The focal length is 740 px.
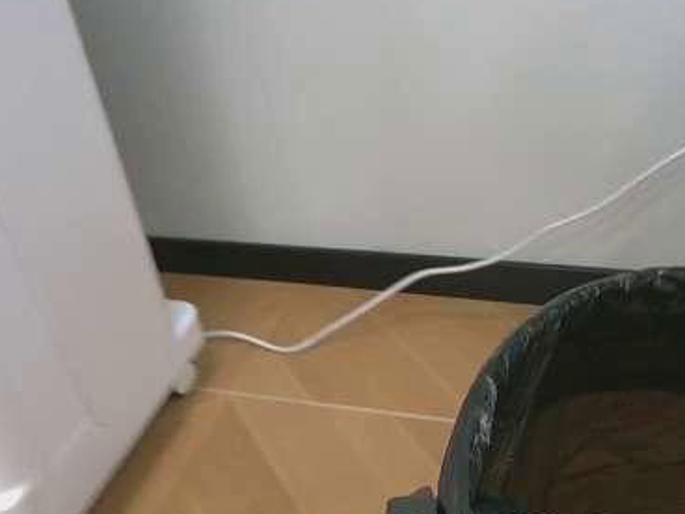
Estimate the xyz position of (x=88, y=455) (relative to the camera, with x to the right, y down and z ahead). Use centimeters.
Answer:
(-23.1, 18.2, 67.6)

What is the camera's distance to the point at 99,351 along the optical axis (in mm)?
690

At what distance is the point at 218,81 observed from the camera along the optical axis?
942 mm

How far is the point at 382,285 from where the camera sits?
39.83 inches

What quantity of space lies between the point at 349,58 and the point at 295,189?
19.4cm

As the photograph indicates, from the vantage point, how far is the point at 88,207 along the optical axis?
67.5 cm

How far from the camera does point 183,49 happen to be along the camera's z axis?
36.82 inches

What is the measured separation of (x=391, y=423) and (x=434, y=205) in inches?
11.37

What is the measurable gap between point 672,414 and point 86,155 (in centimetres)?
54.4

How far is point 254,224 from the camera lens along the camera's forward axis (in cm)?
104.4

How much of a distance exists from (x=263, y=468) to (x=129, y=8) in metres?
0.56

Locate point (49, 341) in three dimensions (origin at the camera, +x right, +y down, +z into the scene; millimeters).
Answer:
(-241, 72, 626)

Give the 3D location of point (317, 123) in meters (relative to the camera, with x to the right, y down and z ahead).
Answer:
(-0.028, -0.160, 0.928)

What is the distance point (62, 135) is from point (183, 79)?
1.118 feet

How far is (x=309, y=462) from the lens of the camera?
76.9 centimetres

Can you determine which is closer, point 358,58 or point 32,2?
point 32,2

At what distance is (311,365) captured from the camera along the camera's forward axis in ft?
2.97

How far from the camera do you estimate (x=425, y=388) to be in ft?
2.77

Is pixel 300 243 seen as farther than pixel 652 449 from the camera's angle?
Yes

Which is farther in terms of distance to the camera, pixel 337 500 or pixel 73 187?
pixel 337 500

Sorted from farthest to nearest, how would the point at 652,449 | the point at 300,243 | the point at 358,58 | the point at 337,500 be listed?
the point at 300,243
the point at 358,58
the point at 337,500
the point at 652,449

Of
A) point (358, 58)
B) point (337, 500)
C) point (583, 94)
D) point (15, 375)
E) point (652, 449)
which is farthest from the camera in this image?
point (358, 58)

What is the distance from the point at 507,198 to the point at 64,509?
23.20 inches
